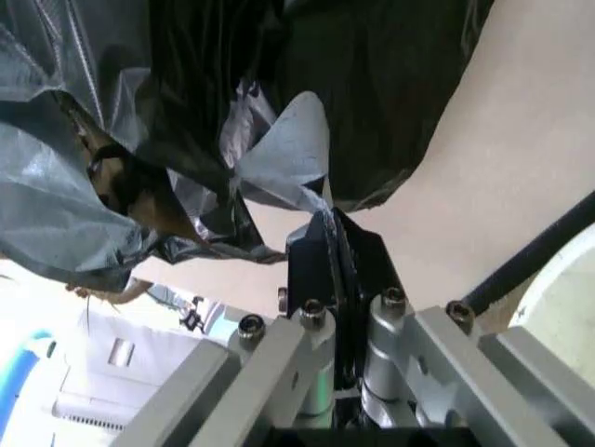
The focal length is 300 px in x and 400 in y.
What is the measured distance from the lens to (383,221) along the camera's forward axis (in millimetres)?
486

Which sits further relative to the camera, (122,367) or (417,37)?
(122,367)

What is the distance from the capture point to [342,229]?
0.123m

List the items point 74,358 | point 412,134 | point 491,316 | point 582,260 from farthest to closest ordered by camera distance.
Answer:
point 74,358, point 491,316, point 412,134, point 582,260

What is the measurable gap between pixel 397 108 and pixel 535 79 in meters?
0.166

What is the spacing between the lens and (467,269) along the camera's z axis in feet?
1.768

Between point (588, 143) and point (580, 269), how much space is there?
224 millimetres

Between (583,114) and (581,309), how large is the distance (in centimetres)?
20.8

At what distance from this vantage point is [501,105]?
0.346 meters

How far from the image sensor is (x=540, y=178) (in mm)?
399

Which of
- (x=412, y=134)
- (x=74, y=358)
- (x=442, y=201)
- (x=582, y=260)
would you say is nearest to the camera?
(x=582, y=260)

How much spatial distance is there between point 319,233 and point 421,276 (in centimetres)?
50.1

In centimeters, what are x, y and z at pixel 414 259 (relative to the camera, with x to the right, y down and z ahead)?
(21.5, 4.4, 53.6)

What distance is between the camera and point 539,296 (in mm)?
237

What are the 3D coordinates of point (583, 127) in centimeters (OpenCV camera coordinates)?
(34.1, -8.8, 35.0)

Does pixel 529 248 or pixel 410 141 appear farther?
pixel 529 248

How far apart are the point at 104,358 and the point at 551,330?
123.0 cm

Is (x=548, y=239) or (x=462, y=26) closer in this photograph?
(x=462, y=26)

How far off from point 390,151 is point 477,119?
0.435ft

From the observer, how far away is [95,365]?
3.383 ft

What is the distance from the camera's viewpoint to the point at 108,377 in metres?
1.030

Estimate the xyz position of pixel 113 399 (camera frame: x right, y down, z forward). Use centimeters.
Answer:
(-60.9, 43.6, 100.8)

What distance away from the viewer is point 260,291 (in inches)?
26.13
